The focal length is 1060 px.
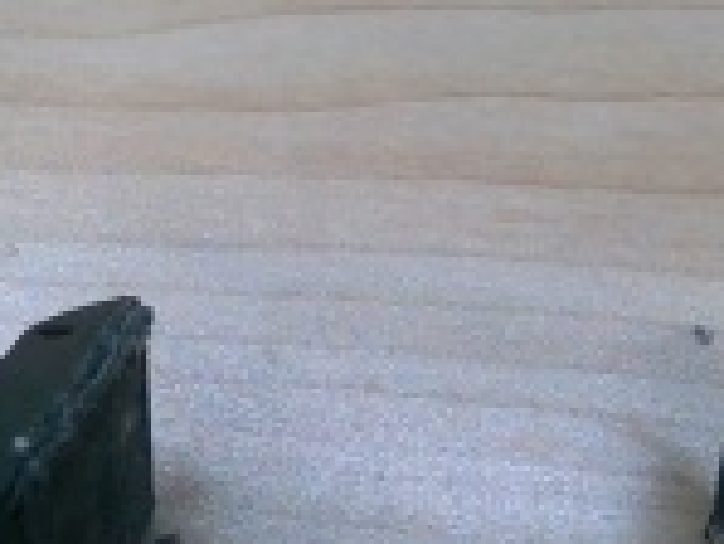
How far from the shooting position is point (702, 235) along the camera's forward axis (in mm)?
125

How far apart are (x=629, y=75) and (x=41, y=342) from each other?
0.087 meters

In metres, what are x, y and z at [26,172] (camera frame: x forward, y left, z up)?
(0.129, 0.041, 0.012)

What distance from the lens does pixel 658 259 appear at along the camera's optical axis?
123 millimetres

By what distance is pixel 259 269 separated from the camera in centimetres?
12.2

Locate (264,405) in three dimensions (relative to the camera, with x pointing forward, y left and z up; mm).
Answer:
(113, 10, -14)

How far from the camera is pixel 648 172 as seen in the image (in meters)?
0.130

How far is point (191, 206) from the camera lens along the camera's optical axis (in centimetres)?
12.7

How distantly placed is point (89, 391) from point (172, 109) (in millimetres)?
65

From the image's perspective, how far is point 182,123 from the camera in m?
0.133

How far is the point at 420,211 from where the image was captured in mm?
127

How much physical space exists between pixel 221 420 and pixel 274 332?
1.2cm

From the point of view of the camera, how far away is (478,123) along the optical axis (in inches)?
5.28

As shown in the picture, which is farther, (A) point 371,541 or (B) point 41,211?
(B) point 41,211

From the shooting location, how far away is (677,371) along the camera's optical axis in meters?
0.116

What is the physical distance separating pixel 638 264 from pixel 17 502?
8.2 cm

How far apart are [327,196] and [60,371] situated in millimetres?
55

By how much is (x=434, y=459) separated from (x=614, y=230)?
0.037 meters

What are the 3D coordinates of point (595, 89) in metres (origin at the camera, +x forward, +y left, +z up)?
(0.137, -0.030, 0.023)

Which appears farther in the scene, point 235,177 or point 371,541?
point 235,177
